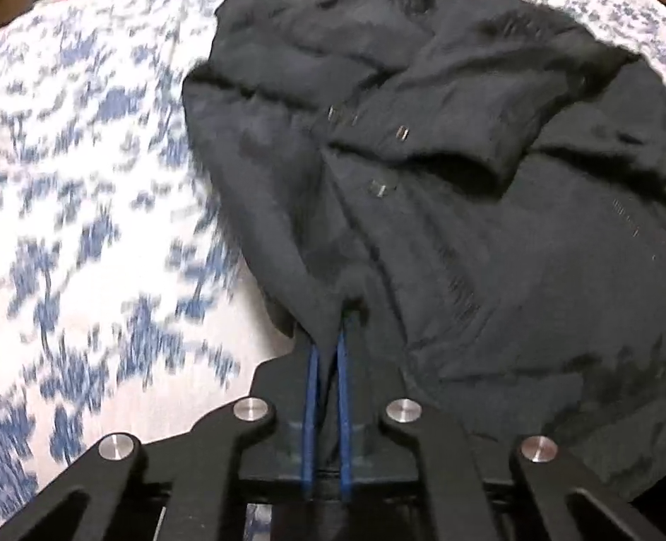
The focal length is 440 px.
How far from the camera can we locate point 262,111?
29.6 centimetres

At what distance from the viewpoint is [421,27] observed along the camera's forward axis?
42.9cm

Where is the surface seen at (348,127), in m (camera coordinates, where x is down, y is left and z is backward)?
(-0.094, -0.010, -0.278)

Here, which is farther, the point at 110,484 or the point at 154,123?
the point at 154,123

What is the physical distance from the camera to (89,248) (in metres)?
0.211

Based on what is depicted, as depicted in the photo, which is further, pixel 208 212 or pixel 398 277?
pixel 208 212

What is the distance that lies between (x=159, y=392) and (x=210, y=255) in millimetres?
78

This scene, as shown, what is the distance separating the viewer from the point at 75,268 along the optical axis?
0.200 meters

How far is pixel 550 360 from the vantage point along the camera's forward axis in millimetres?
159

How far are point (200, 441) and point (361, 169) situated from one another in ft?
0.663

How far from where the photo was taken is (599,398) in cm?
15.6

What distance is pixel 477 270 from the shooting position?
0.602 feet

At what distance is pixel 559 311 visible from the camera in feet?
0.563

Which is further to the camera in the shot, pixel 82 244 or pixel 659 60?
pixel 659 60

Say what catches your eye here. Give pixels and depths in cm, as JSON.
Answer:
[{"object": "black jacket", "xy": [481, 168], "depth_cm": 23.8}]

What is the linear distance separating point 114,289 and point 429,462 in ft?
0.572

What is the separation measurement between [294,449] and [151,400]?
0.103 metres

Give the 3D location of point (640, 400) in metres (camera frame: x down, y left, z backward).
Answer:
(0.063, -0.137, -0.154)
